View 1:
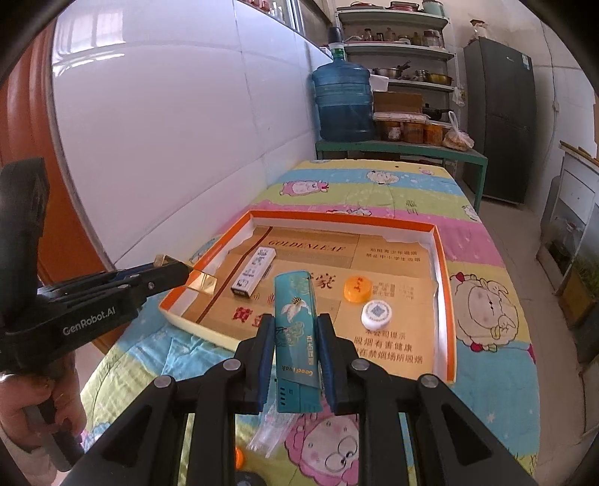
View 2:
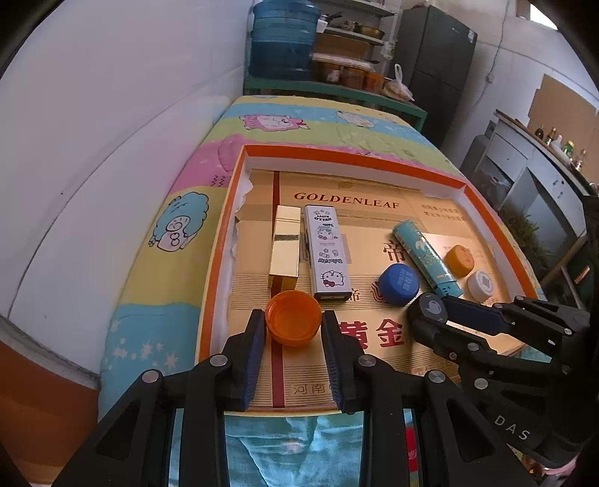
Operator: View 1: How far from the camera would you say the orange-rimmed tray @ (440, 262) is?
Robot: About 9.2 inches
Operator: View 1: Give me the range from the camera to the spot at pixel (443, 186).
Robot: About 18.4 inches
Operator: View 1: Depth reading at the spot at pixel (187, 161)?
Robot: About 13.2 inches
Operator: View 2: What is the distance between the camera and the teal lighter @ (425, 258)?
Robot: About 6.6 inches
